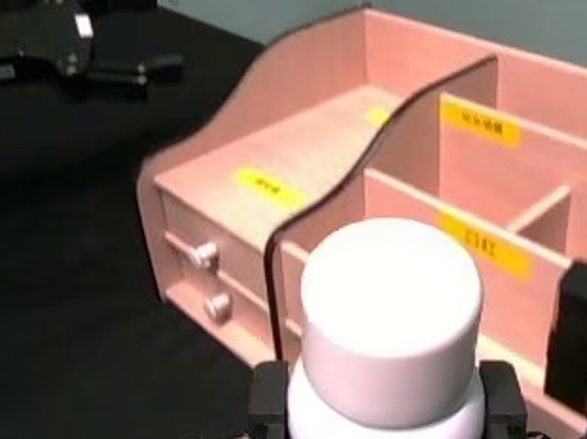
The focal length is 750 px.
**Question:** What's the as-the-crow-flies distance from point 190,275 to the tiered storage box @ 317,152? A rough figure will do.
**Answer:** About 11 centimeters.

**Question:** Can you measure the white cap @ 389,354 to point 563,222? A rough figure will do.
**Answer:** About 26 centimeters.

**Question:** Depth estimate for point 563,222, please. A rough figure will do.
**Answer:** About 35 centimeters.

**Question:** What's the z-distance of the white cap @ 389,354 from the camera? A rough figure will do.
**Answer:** About 13 centimeters.

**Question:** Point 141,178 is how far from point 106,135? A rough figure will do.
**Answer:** About 26 centimeters.

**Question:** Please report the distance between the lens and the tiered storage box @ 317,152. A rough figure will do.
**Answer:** About 43 centimeters.

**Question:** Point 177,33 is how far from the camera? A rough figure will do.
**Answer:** About 87 centimeters.

